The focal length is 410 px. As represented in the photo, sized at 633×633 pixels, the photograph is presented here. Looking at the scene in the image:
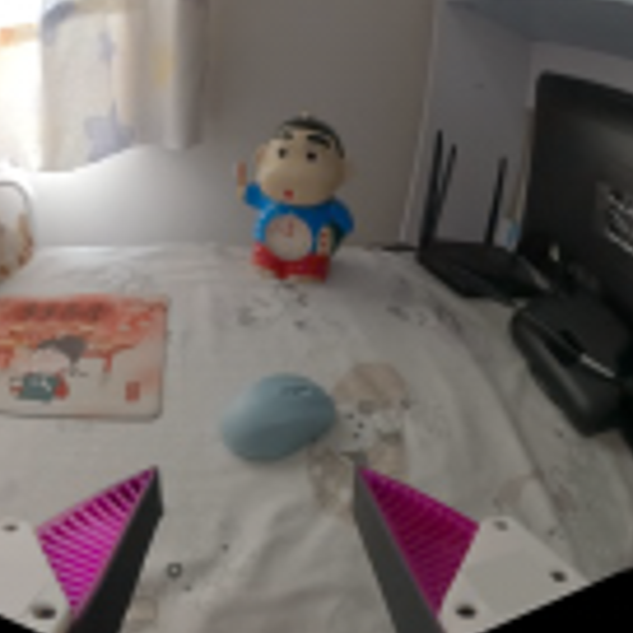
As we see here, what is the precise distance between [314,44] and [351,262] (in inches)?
17.91

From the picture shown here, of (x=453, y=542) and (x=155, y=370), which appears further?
(x=155, y=370)

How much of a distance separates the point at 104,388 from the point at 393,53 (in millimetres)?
795

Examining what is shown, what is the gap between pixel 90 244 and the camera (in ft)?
2.599

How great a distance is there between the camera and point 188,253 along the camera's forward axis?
58.2 centimetres

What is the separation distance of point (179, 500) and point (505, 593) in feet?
0.815

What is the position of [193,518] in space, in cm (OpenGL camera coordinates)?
(-8.2, -14.2, -25.0)

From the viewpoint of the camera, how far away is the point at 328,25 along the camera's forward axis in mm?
654

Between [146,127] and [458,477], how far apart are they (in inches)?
29.72

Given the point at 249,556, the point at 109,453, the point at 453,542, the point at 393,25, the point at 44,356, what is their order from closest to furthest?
1. the point at 453,542
2. the point at 249,556
3. the point at 109,453
4. the point at 44,356
5. the point at 393,25

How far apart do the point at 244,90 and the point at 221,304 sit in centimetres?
48.6

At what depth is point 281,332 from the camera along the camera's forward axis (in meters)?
0.453

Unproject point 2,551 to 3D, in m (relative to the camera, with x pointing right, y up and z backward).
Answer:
(-0.078, -0.062, -0.067)

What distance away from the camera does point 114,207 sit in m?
0.768

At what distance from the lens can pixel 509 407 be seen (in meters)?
0.403

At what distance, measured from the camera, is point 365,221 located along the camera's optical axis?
89.0 centimetres

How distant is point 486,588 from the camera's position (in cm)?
7.2

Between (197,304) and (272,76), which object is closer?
(197,304)

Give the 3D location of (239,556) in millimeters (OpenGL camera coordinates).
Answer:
(-46, -159, -233)

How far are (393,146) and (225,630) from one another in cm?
85.8

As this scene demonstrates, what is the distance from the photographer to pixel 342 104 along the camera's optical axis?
0.748 metres

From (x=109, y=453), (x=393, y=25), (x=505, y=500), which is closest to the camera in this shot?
(x=109, y=453)
